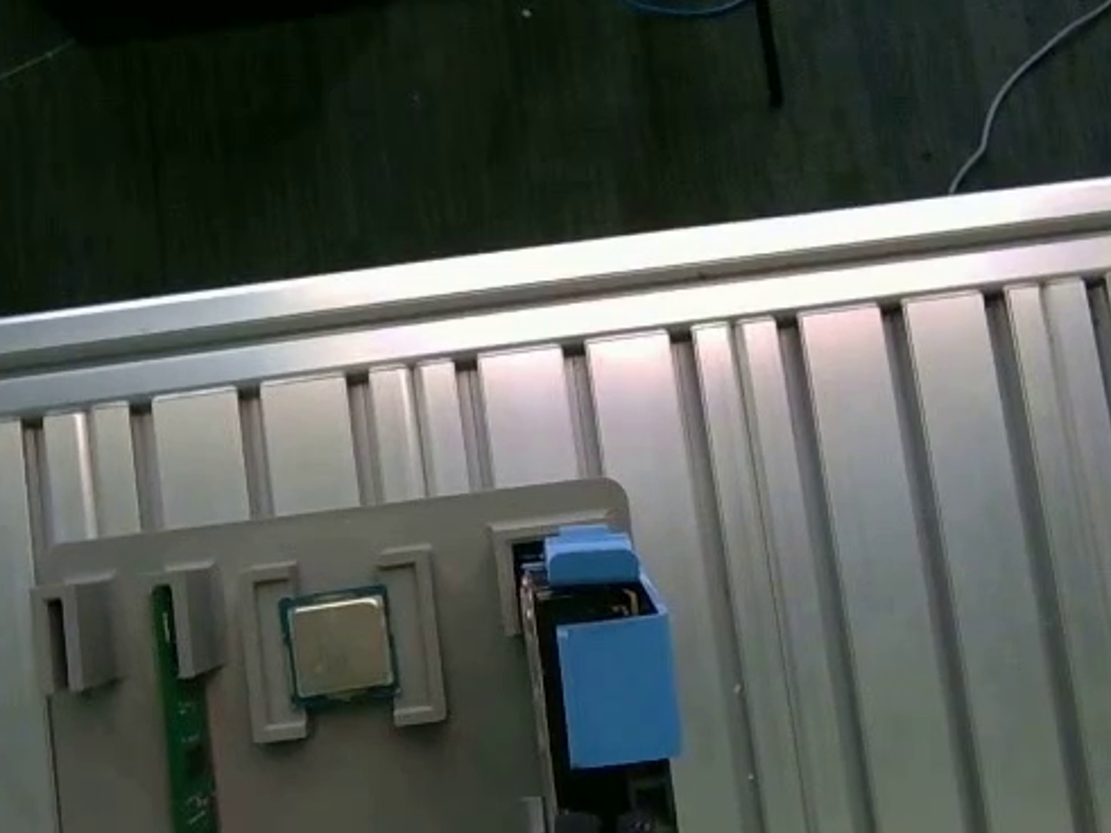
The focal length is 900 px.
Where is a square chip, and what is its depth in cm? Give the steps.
Location: (336, 632)
Edges: (287, 652), (391, 639)
Size in the image = √((391 - 287)² + (652 - 639)²) = 105 px
Actual size ≈ 3.5 cm
Distance from the camera = focal length × actual size / size in the image = 900 × 3.5 / 105 = 30.0 cm
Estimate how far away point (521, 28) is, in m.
1.169
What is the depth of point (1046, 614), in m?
0.323
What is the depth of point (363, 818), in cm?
30.5
